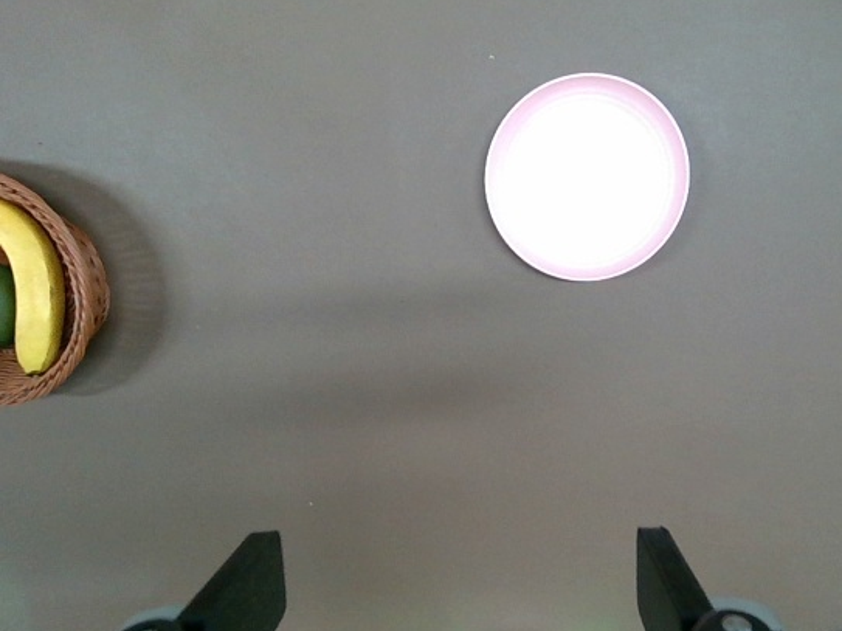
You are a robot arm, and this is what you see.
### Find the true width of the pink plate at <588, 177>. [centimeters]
Probably around 19.8cm.

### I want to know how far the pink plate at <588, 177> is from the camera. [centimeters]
It's roughly 59.1cm from the lens.

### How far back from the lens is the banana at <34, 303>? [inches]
23.6in.

